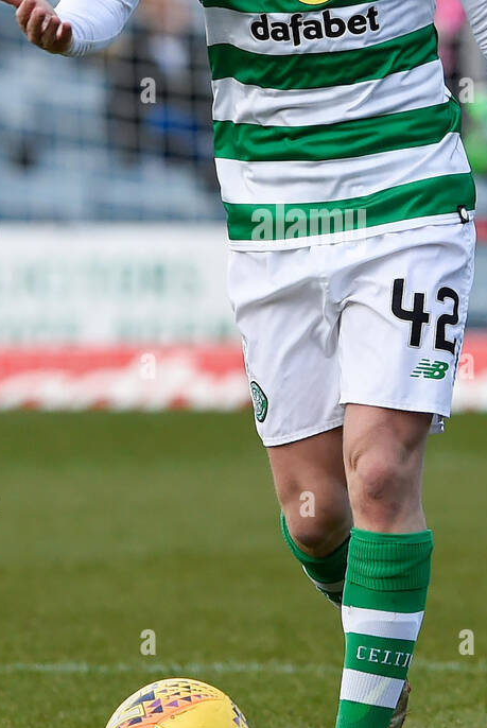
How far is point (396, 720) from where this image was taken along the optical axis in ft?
14.0

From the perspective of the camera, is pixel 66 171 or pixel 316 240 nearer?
pixel 316 240

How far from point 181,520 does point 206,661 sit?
106 inches

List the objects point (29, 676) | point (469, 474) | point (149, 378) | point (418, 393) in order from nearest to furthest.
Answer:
point (418, 393), point (29, 676), point (469, 474), point (149, 378)

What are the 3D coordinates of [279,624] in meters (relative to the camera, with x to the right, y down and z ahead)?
(0.10, 0.74, 6.14)

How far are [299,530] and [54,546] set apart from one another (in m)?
3.30

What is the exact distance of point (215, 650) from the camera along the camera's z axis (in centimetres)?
572

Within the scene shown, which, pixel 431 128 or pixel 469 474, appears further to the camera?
pixel 469 474

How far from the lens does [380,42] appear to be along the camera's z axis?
13.6 ft

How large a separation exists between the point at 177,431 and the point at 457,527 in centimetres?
341

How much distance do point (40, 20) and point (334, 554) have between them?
4.72ft

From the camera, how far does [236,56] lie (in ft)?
13.9

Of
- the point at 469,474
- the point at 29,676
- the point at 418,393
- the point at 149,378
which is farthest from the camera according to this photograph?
the point at 149,378

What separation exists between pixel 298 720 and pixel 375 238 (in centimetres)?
131

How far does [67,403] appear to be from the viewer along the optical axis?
474 inches

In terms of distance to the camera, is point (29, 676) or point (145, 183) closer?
point (29, 676)

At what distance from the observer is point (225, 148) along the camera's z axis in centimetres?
433

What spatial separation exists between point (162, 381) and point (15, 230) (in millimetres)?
1195

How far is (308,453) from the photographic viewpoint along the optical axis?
4333mm

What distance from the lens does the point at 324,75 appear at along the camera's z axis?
13.6 feet

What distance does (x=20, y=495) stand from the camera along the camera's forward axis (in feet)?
29.2

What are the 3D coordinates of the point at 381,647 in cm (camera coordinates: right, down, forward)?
(26, 53, 402)

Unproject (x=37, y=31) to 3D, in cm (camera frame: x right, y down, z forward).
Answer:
(-35, -57, 367)
